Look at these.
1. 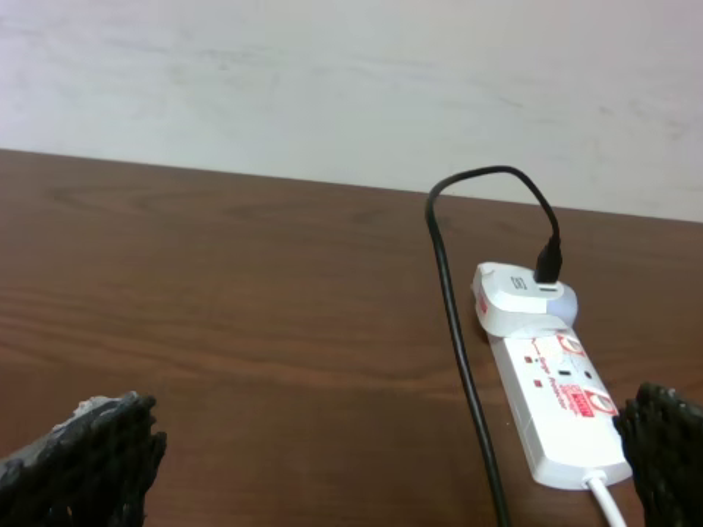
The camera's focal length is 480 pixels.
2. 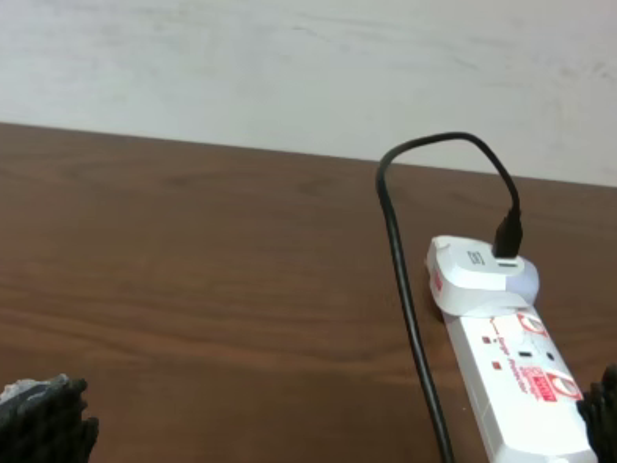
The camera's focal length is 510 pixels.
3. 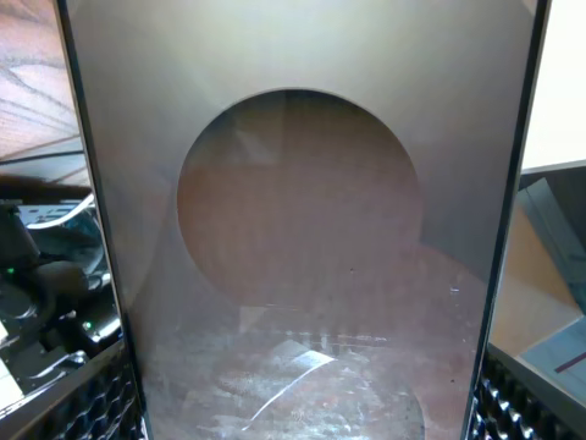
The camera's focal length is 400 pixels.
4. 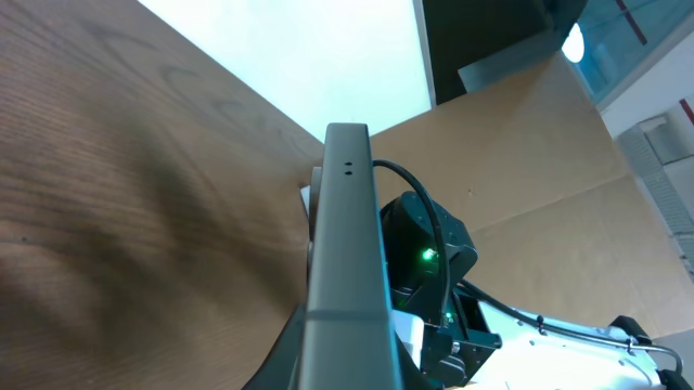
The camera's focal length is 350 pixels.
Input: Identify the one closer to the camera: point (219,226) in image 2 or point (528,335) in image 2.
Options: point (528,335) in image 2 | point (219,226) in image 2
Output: point (528,335) in image 2
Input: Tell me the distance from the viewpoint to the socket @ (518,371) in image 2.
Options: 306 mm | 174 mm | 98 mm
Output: 306 mm
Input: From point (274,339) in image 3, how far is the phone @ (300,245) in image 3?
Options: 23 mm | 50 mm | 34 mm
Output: 23 mm
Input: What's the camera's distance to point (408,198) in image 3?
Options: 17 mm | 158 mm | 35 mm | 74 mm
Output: 74 mm
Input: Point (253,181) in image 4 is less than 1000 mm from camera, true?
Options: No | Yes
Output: Yes
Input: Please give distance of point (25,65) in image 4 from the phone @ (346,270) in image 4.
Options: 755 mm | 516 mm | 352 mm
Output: 352 mm
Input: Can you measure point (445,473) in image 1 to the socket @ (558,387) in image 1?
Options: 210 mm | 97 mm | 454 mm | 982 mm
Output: 97 mm
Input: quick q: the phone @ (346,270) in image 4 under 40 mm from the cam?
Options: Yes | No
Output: No
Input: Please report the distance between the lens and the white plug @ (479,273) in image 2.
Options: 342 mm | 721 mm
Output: 342 mm
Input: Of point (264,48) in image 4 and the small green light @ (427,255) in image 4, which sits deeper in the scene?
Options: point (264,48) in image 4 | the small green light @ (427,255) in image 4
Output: point (264,48) in image 4
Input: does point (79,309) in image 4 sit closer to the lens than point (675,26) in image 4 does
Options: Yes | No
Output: Yes
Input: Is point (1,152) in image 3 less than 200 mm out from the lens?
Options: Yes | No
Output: No
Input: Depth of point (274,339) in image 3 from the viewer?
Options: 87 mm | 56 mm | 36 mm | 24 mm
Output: 87 mm
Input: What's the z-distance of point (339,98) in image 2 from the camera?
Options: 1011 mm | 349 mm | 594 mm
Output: 594 mm
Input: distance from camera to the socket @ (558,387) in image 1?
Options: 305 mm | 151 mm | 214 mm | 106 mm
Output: 305 mm
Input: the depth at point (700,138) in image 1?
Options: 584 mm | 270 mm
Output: 584 mm
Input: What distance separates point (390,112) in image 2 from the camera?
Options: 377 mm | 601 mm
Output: 601 mm
